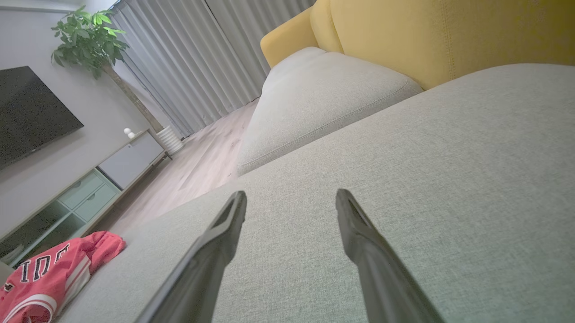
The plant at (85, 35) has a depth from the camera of 2.37 m.
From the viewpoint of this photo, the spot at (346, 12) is 0.98 m away.
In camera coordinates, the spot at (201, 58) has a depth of 3.33 m.
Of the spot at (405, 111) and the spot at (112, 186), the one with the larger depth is the spot at (112, 186).
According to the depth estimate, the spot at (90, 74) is 2.67 m from the camera.
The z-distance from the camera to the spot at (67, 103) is 2.30 m.
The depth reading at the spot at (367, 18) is 0.75 m.
